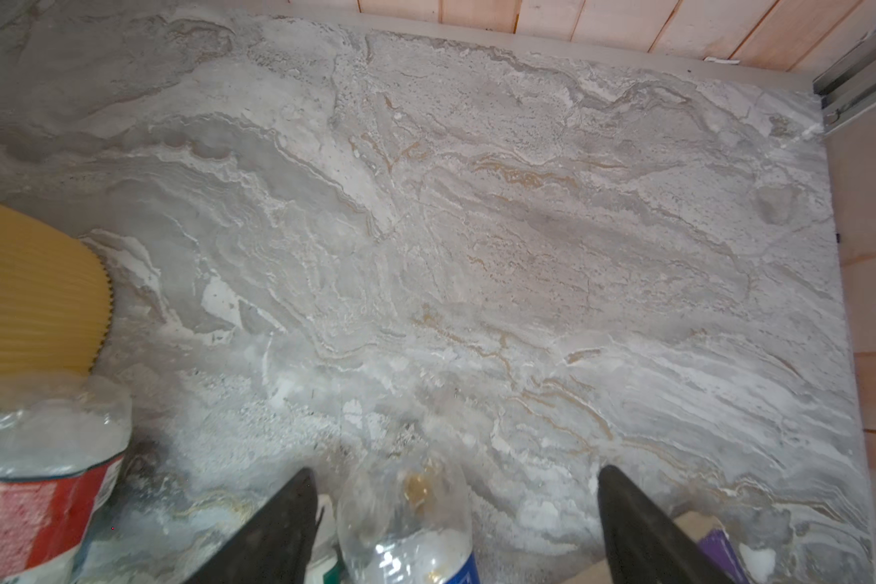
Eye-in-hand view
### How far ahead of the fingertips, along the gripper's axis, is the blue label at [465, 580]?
about 0.9 inches

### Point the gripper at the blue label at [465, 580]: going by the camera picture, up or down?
down

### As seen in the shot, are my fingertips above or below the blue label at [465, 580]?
above

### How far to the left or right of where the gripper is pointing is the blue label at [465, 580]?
right 0.2 inches

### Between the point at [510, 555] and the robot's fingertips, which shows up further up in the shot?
the robot's fingertips

